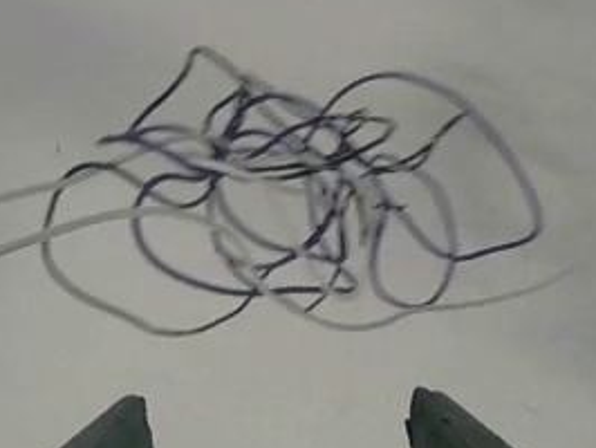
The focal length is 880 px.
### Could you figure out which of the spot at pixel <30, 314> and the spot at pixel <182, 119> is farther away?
spot at pixel <30, 314>

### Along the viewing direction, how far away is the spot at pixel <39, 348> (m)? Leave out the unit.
0.503

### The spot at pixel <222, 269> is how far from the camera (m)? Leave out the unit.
0.421

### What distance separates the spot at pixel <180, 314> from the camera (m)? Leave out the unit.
0.438

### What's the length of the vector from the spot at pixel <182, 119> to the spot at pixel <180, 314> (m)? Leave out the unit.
0.097

